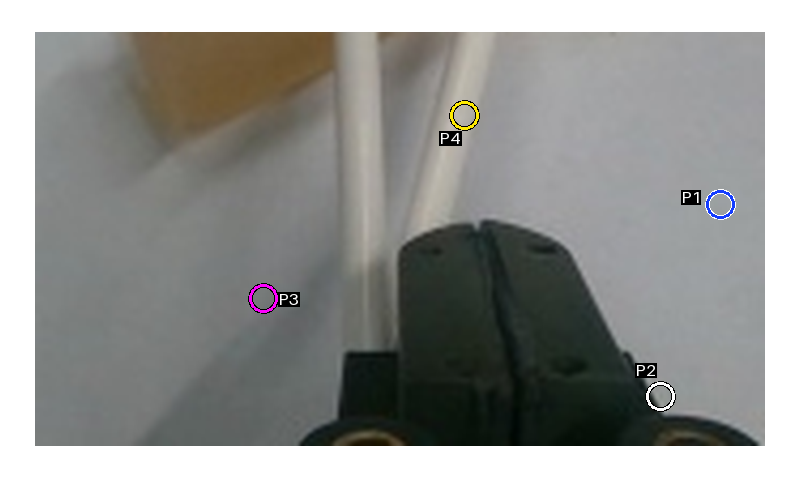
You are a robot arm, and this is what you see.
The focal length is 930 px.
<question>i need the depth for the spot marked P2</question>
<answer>Approximately 5.4 inches.</answer>
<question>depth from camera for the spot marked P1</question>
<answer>Approximately 5.9 inches.</answer>
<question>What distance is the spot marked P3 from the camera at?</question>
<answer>Approximately 5.3 inches.</answer>
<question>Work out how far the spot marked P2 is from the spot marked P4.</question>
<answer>Approximately 2.1 inches.</answer>
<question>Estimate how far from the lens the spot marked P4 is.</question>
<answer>Approximately 5.8 inches.</answer>
